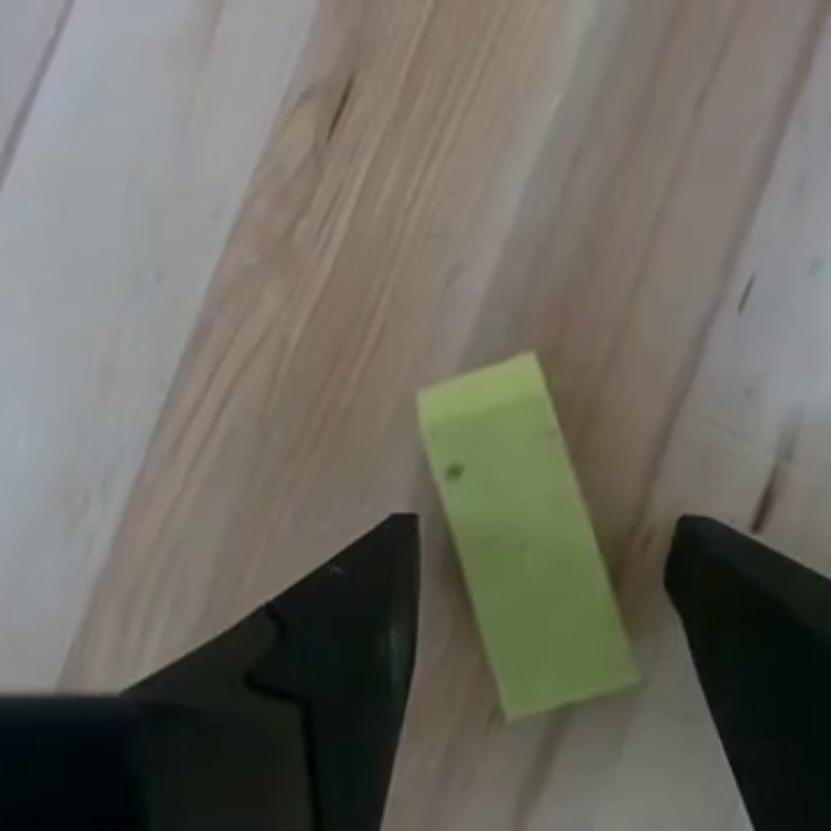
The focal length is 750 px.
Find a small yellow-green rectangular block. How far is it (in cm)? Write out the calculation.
Position in the image: (527, 566)
Opposite edges: (472, 371), (573, 702)
Apparent size = √((573 - 472)² + (702 - 371)²) = 346 px
True size ≈ 4.6 cm
Distance from the camera = focal length × true size / apparent size = 750 × 4.6 / 346 = 10.0 cm
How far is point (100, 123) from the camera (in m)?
0.119
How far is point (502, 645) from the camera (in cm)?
10.0
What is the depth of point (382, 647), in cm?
8.1
